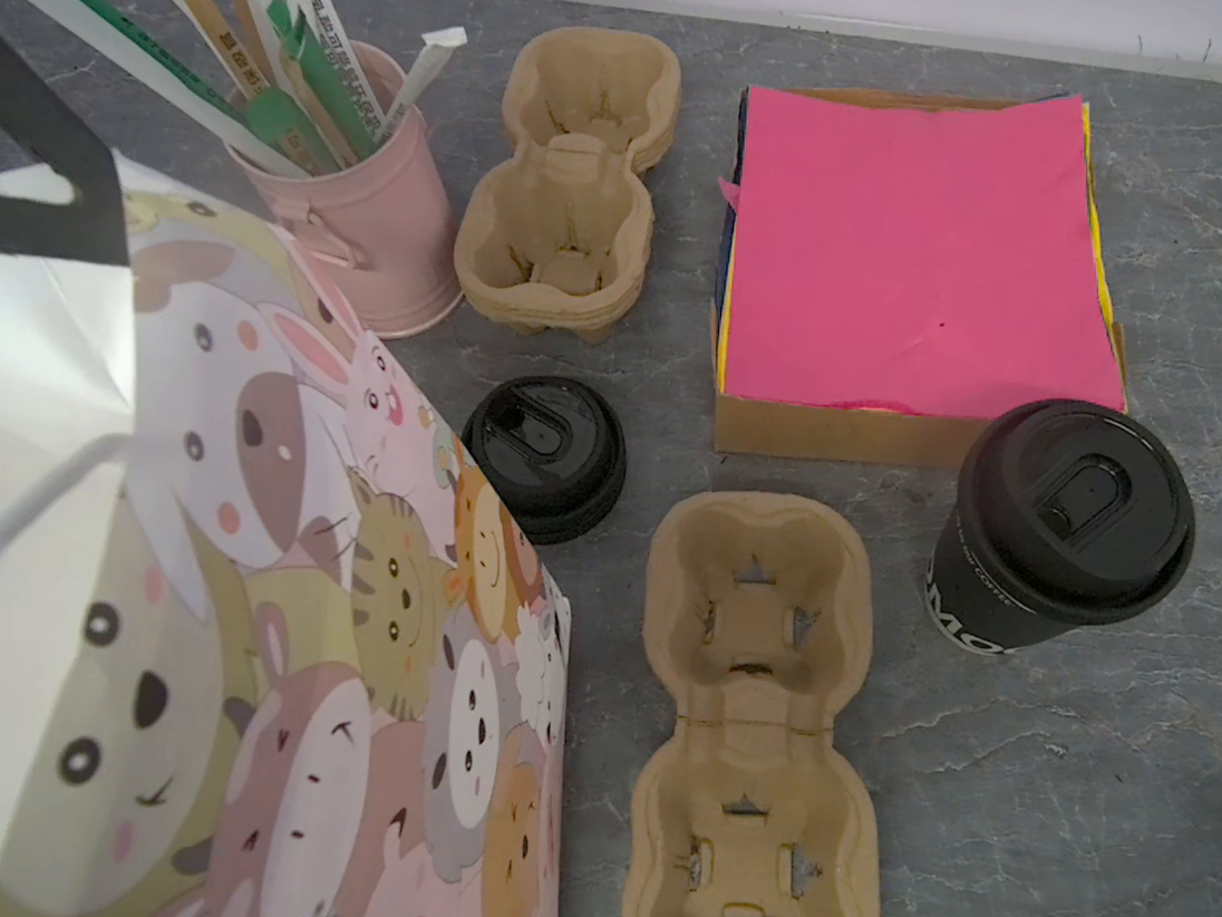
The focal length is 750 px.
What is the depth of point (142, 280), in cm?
12.0
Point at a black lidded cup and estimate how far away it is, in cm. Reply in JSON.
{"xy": [1055, 524], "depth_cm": 29.0}
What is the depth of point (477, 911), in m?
0.224
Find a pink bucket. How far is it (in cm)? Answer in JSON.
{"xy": [364, 229], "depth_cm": 39.2}
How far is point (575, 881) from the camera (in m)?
0.354
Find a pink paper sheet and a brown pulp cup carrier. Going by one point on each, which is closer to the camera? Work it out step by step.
Pink paper sheet: at (910, 251), depth ≈ 42.6 cm
Brown pulp cup carrier: at (748, 747), depth ≈ 33.4 cm
Comparison: 33.4 < 42.6
Answer: brown pulp cup carrier
